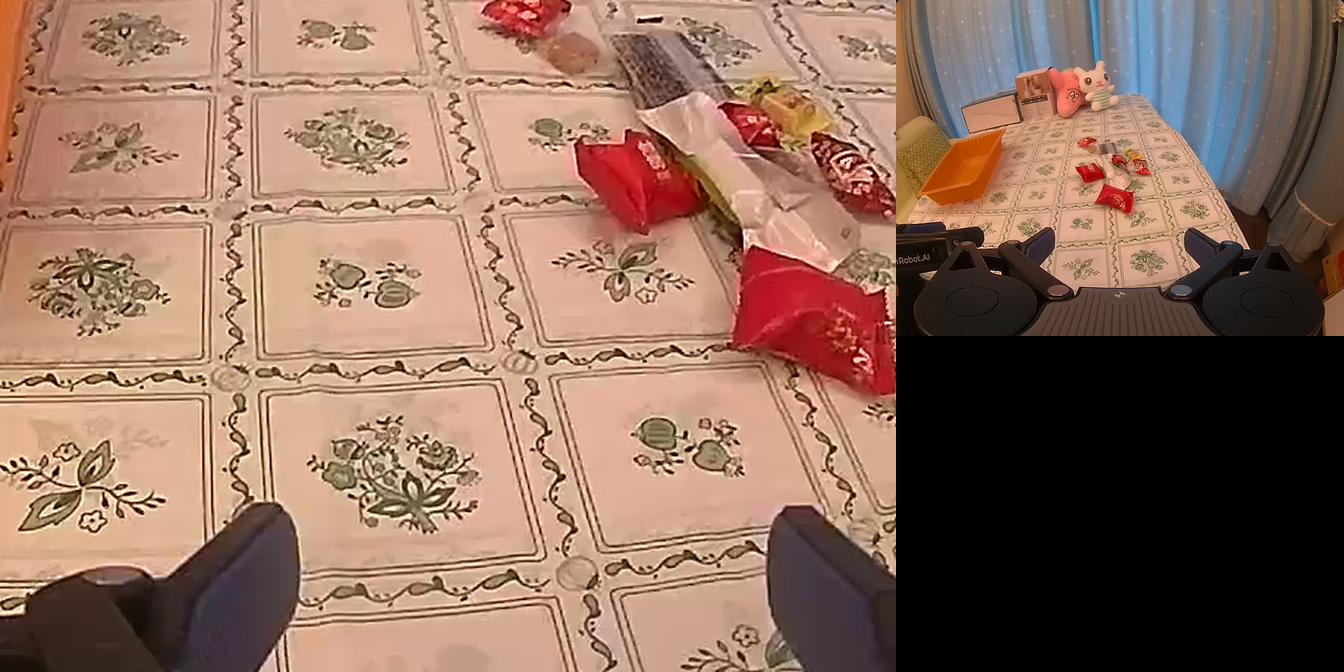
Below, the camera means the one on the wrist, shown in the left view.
Prompt: What would you say the width of the red packet at (x=817, y=319) is, in millimetres?
Response: around 36 mm

Prompt: Tell me the distance from the viewpoint to the red packet at (x=817, y=319). Give it in millimetres.
Response: around 395 mm

